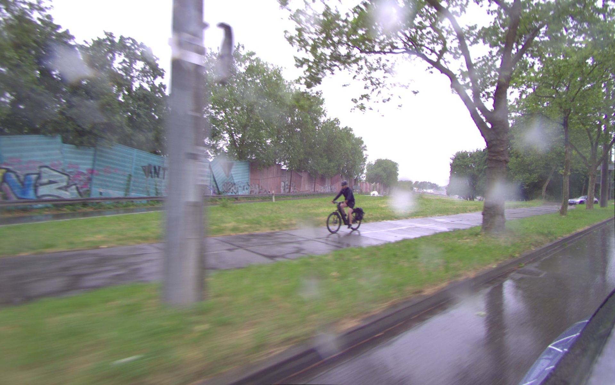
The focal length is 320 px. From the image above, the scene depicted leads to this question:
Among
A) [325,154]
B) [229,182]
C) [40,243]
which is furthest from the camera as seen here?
[325,154]

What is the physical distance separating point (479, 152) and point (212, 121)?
63574mm

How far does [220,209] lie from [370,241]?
1296cm

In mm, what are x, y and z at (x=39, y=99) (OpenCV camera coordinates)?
(-16285, -5279, 19649)

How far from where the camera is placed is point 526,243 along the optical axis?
8.01 meters

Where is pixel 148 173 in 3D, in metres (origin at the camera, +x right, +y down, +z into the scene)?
(-12.47, -1.23, 25.56)

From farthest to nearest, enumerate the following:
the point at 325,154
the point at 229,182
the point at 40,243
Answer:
the point at 325,154
the point at 229,182
the point at 40,243

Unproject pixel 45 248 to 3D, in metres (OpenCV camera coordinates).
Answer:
(-5.90, 1.32, 7.28)

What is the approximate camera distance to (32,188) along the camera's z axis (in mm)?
19065

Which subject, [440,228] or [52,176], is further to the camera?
[52,176]

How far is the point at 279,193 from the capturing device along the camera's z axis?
46.8 meters

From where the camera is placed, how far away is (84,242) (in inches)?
310

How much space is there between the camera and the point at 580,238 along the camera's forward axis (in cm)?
1098

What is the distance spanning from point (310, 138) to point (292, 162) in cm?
592

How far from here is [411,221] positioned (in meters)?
15.0

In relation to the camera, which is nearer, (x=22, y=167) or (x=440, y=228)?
(x=440, y=228)

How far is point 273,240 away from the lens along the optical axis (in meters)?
9.16

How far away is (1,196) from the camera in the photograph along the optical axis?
17694 mm

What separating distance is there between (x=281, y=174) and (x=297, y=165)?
8.82 m

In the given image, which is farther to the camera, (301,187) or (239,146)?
(301,187)

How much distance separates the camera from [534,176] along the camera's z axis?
2134 inches

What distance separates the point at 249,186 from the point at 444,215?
90.3 feet

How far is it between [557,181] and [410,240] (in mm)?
71083
